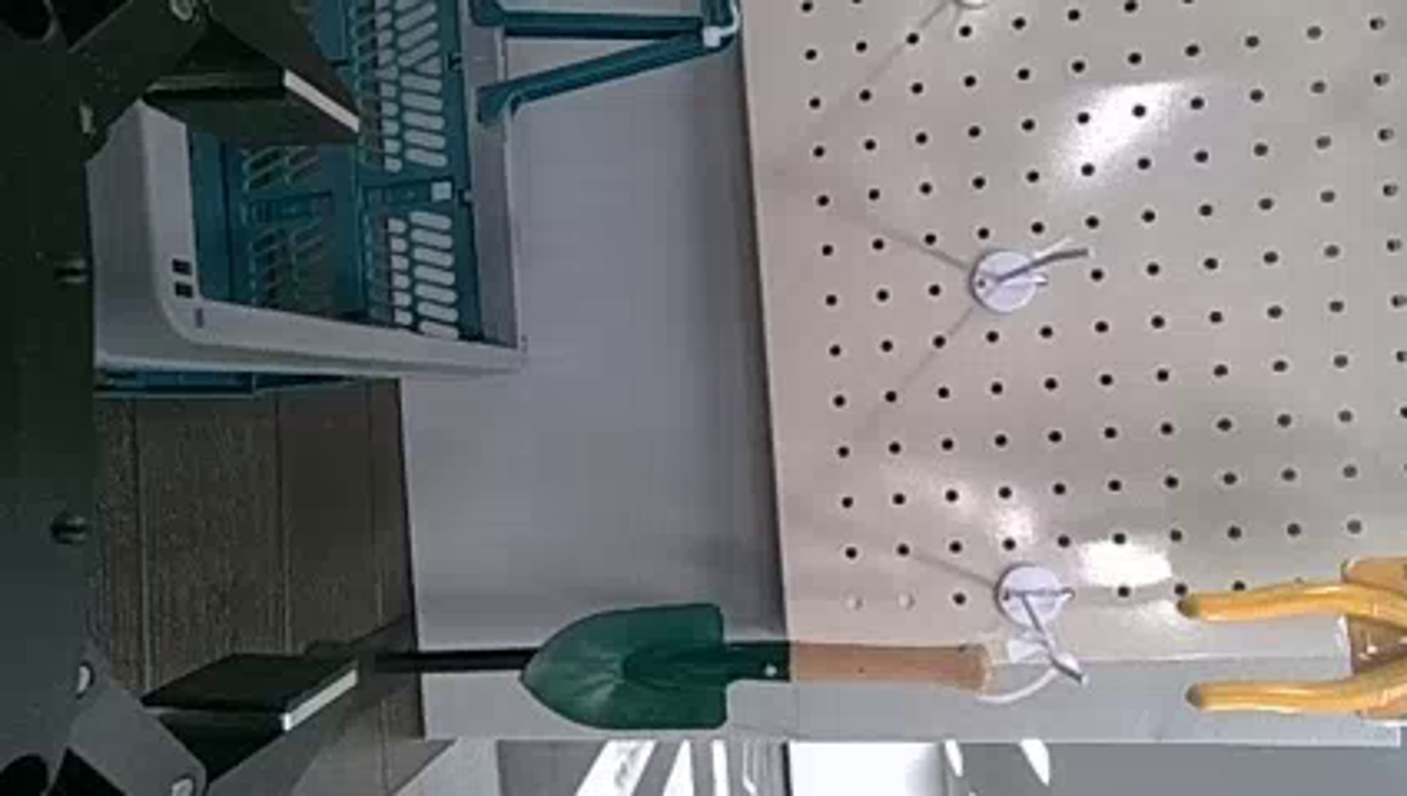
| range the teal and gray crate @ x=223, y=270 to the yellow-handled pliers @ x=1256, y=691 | 0.506 metres. |
